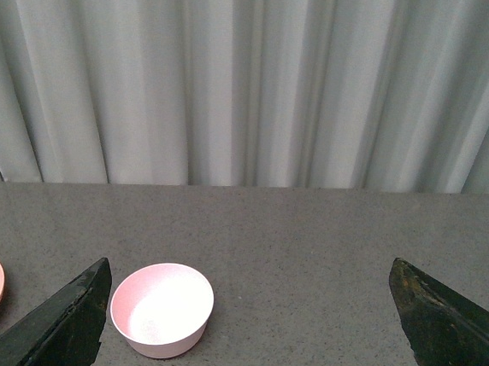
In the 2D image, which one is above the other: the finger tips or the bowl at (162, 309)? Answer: The finger tips
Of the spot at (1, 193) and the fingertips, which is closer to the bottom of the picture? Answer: The fingertips
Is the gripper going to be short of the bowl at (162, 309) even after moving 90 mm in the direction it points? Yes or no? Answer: Yes
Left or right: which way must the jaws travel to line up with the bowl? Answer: Left
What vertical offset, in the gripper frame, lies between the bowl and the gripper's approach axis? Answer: Down by 291 mm
